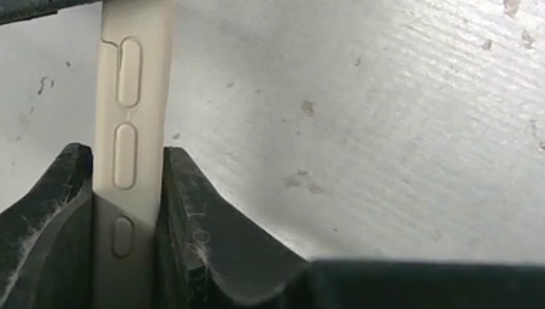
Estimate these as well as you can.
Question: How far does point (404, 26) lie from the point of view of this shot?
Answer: Roughly 21.8 cm

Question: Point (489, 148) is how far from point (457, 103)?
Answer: Roughly 1.6 cm

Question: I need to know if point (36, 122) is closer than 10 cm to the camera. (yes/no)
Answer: No

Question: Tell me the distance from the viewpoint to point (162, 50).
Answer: Roughly 10.2 cm

